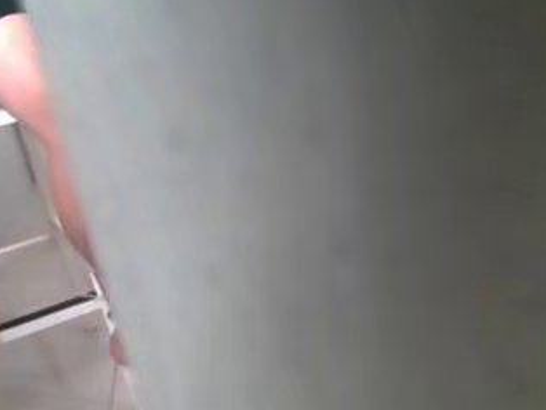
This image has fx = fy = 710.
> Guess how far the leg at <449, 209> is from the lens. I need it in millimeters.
45
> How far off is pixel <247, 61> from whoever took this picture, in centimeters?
5
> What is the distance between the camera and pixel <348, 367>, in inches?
2
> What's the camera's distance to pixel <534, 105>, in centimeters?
4
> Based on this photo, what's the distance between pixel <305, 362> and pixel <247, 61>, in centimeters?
2
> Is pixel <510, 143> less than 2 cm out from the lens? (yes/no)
no
